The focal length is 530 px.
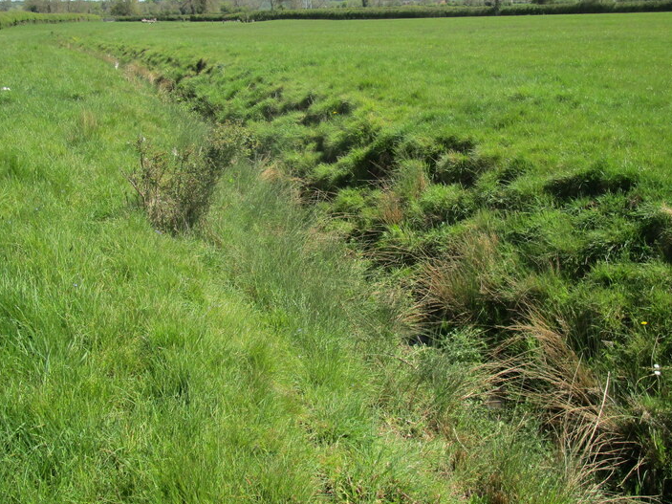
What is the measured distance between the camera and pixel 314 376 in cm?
405

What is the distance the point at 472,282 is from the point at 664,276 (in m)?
1.77

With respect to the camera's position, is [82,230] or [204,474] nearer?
[204,474]

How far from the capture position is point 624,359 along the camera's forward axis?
15.1 feet

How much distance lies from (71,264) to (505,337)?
161 inches

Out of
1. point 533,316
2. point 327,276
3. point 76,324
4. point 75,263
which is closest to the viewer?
point 76,324

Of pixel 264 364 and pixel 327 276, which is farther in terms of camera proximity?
pixel 327 276

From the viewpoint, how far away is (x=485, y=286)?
5.82 metres

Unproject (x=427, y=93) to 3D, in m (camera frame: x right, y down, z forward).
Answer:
(1.80, -3.13, 10.49)

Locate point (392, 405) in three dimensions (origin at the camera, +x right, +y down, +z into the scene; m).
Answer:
(0.44, 1.20, 4.23)

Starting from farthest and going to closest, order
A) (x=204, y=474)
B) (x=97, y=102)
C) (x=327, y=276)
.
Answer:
(x=97, y=102), (x=327, y=276), (x=204, y=474)

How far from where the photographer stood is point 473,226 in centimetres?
657

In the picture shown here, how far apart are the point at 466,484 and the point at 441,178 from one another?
5.02 meters

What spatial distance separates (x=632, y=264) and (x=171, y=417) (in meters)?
4.44

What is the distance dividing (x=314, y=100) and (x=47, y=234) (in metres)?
7.96

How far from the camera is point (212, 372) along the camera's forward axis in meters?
3.42

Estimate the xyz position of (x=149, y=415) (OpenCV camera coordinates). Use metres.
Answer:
(-1.05, 0.92, 3.00)

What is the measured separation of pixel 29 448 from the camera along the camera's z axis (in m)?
2.57

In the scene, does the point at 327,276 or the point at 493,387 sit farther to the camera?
the point at 327,276

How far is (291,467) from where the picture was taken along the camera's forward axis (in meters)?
2.85

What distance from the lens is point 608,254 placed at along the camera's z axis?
213 inches

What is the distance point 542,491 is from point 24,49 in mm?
26674

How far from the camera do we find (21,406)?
2.72 m
